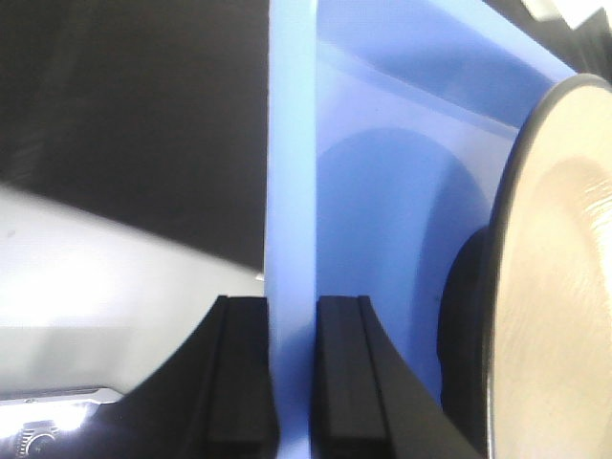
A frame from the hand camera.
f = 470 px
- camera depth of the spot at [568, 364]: 23 centimeters
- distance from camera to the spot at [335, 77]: 21 centimeters
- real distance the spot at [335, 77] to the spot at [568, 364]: 17 centimeters
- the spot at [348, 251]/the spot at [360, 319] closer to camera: The spot at [360, 319]
